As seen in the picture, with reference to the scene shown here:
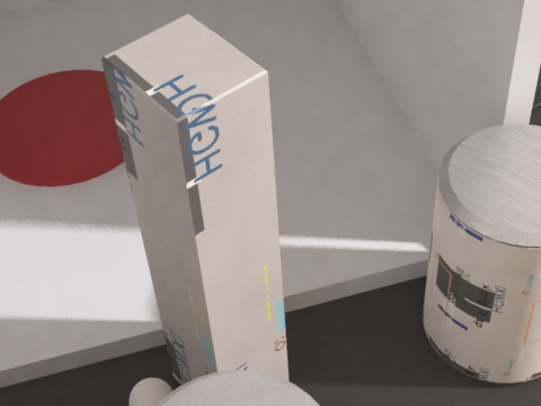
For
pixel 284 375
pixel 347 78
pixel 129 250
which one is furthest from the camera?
pixel 347 78

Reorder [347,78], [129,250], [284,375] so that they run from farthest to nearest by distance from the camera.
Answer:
1. [347,78]
2. [129,250]
3. [284,375]

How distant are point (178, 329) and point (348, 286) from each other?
0.376 feet

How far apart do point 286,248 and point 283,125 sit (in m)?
0.100

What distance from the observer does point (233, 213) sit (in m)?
0.353

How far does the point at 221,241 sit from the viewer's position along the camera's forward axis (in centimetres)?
35.8

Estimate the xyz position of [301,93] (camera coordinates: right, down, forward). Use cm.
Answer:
(2.0, -7.0, 60.5)

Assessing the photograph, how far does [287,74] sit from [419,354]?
0.722 ft

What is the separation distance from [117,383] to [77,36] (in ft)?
0.921

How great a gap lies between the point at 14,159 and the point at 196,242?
0.260m

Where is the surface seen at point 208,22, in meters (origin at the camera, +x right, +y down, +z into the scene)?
(-0.043, -0.126, 0.662)

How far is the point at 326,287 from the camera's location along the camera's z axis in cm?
49.9

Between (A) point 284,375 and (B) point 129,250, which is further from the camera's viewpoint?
(B) point 129,250

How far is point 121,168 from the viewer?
56.6 centimetres

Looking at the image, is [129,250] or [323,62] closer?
[129,250]

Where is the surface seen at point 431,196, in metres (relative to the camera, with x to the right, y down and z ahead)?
(0.091, -0.004, 0.538)

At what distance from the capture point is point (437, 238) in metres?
0.431

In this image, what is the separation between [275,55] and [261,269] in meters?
0.276

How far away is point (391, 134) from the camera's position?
0.574m

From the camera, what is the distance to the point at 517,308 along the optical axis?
0.420m

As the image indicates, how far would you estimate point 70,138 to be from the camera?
582mm

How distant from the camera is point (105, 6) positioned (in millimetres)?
683
